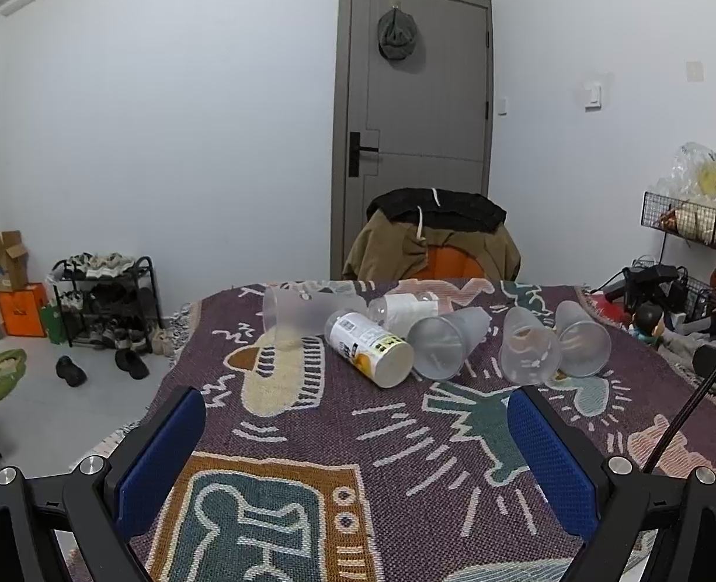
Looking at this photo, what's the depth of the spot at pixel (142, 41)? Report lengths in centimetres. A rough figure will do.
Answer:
About 134 cm.
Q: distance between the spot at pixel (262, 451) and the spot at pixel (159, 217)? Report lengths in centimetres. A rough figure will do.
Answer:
Roughly 181 cm in a straight line.
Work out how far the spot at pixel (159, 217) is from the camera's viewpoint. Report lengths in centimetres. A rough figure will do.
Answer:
Roughly 173 cm from the viewpoint.
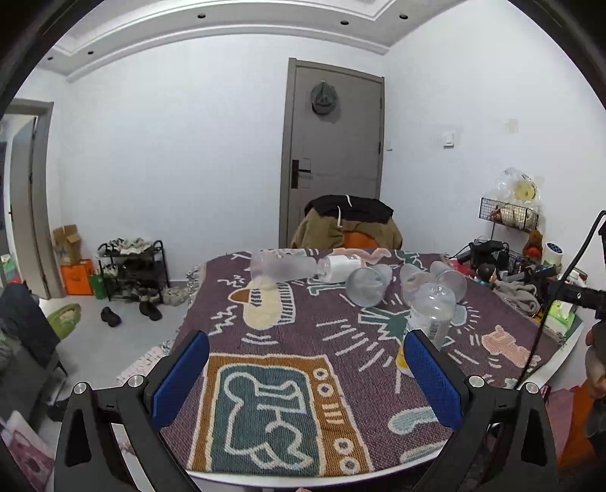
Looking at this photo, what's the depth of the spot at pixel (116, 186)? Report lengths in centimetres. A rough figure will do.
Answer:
About 146 cm.
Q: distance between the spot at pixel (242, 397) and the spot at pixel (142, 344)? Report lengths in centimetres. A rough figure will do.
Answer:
Roughly 146 cm in a straight line.
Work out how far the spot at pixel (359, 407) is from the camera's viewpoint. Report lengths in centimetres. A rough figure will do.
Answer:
Roughly 24 cm from the viewpoint.
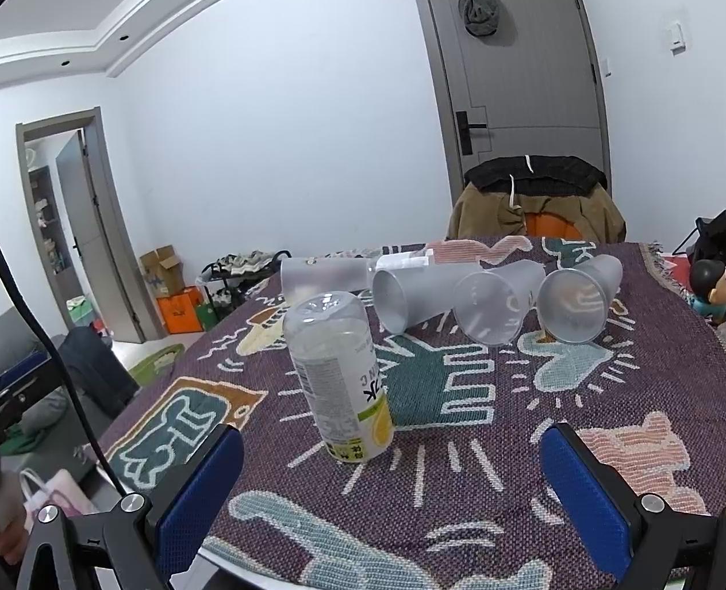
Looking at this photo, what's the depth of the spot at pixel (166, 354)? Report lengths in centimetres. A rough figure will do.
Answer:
About 240 cm.
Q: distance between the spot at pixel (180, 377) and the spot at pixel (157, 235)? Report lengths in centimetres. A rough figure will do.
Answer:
Roughly 256 cm in a straight line.
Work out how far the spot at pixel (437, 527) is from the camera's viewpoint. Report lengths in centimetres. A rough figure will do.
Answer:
Roughly 20 cm from the viewpoint.
